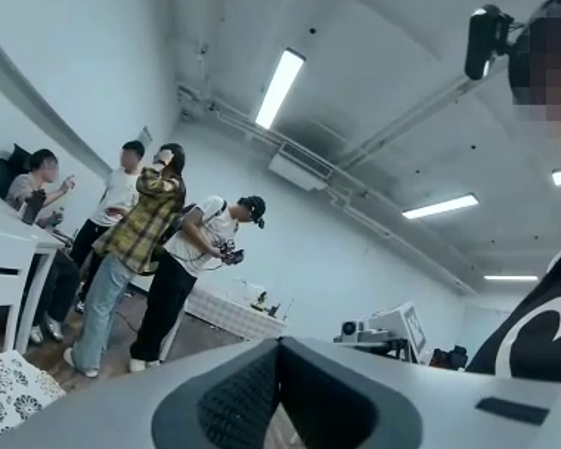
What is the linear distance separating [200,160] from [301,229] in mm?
2099

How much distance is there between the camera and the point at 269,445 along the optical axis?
43.01 inches

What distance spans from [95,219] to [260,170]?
2648mm

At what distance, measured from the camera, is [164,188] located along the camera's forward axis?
1.198m

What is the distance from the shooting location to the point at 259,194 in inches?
147.48

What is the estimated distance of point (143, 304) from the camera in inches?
104.38

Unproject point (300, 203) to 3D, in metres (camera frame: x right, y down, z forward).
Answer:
(0.352, -0.382, 3.919)

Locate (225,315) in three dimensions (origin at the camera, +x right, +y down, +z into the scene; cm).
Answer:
(-49.3, 80.6, 185.0)

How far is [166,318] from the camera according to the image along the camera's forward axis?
1296mm

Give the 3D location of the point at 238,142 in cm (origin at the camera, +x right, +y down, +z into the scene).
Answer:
(-73.1, -144.0, 376.0)

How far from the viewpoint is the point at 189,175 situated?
347.6cm

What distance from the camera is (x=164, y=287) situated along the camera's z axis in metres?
1.302

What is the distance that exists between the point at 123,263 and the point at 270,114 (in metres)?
2.223

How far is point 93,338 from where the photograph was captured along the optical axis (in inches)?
39.75

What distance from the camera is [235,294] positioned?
2.007 m
